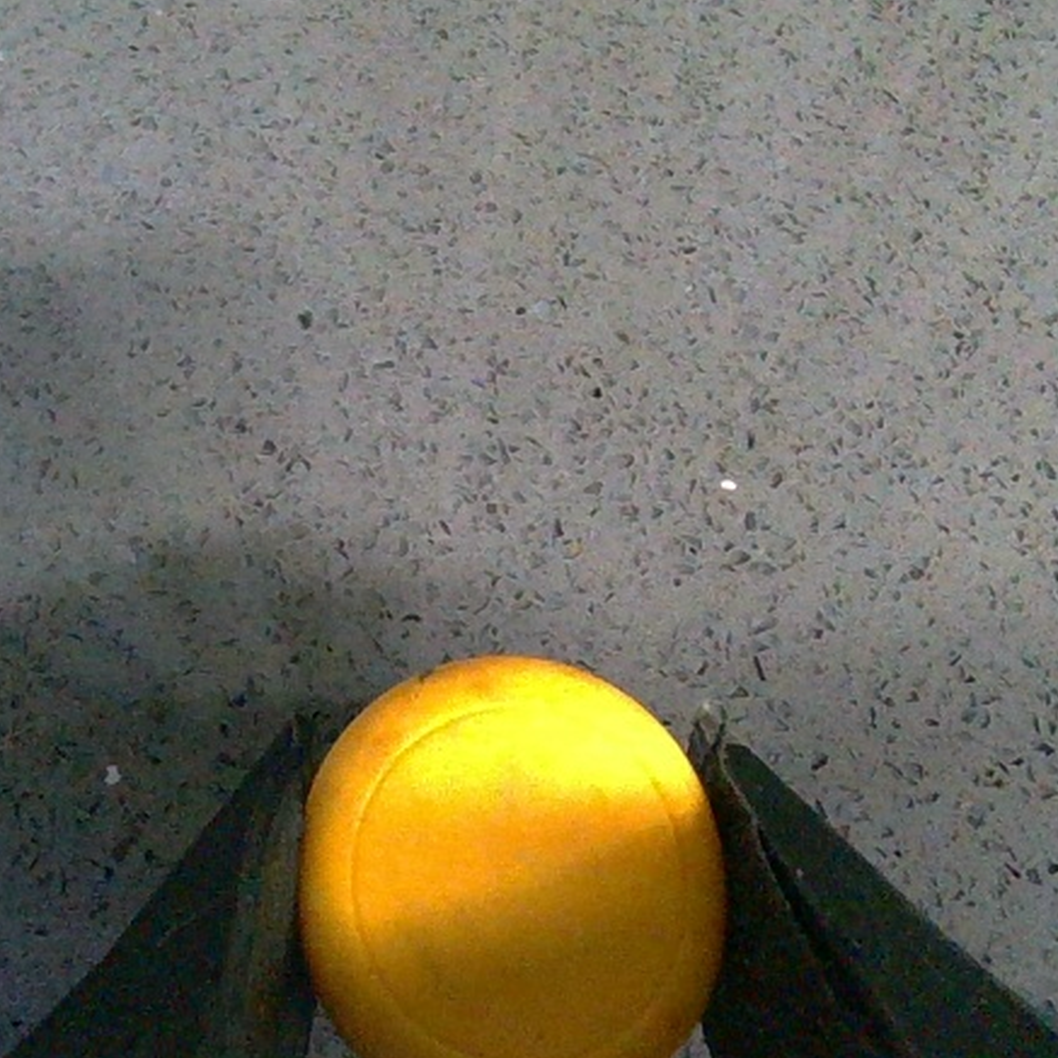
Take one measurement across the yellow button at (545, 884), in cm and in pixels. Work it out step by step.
Real span ≈ 3.7 cm
Edge pixels: (301, 884), (722, 884)
Span in the image = 722 - 301 = 421 px
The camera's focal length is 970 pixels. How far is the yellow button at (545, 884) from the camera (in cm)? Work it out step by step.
Depth = focal length * real span / span in the image = 970 * 3.7 / 421 = 8.5 cm
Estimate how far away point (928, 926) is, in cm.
7.0
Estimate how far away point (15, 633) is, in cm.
16.3
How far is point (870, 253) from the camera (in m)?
0.204
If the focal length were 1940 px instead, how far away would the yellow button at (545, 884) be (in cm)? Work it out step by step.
Depth = focal length * real span / span in the image = 1940 * 3.7 / 421 = 17.0 cm
